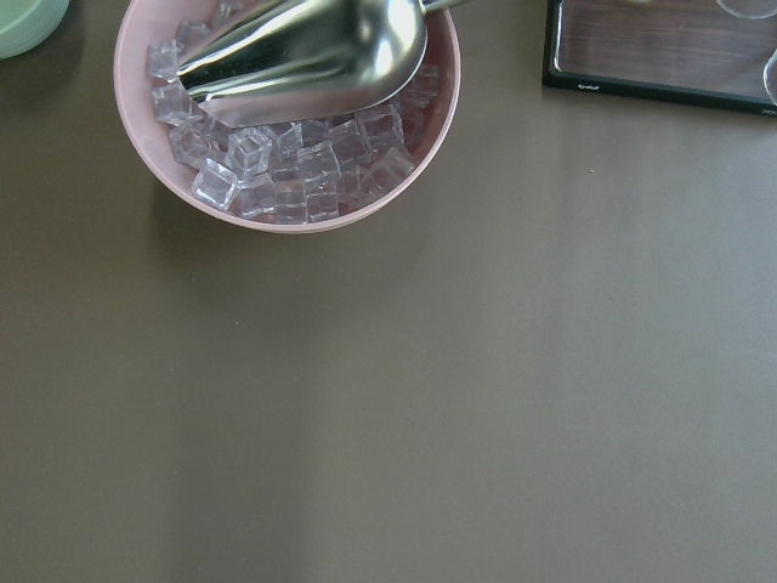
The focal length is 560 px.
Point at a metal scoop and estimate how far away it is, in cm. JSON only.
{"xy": [317, 55], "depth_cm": 32.2}
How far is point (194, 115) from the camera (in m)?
0.355
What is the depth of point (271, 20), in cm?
32.3
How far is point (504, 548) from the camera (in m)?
0.383
